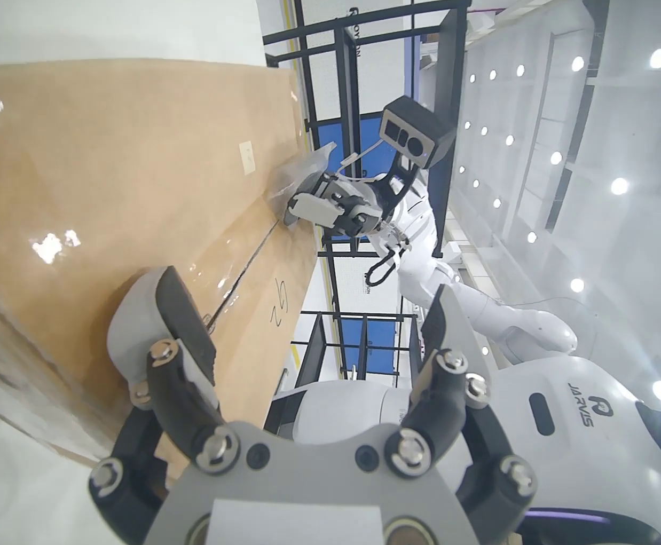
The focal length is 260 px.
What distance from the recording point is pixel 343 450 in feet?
0.20

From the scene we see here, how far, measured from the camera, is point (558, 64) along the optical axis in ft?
13.06

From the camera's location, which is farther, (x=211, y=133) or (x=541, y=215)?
(x=541, y=215)

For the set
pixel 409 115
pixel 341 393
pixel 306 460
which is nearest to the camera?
pixel 306 460

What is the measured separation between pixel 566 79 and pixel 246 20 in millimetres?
5846

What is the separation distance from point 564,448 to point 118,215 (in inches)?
21.31

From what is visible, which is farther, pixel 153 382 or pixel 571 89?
pixel 571 89

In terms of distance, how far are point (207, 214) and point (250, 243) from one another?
0.04 m

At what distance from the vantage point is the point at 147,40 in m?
0.25

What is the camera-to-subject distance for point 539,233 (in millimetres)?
4797

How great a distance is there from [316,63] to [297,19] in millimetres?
387

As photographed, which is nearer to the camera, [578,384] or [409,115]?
[409,115]

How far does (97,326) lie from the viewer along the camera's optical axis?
74 mm

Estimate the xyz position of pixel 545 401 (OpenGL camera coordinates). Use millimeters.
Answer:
(339, -202, -395)

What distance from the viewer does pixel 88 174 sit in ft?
0.24

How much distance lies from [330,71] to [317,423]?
9.875 feet

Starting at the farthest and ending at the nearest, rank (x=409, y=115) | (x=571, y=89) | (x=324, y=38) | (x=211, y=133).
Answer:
(x=571, y=89) → (x=324, y=38) → (x=409, y=115) → (x=211, y=133)

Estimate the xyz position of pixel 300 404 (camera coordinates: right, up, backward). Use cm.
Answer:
(-7.2, -32.1, -60.9)

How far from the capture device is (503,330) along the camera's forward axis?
57.9cm

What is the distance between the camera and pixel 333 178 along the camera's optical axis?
27.3 centimetres

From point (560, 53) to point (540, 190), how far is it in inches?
85.78

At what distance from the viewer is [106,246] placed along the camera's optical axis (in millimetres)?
78

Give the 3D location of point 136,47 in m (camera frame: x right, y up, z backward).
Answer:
(-0.203, 0.238, -0.238)
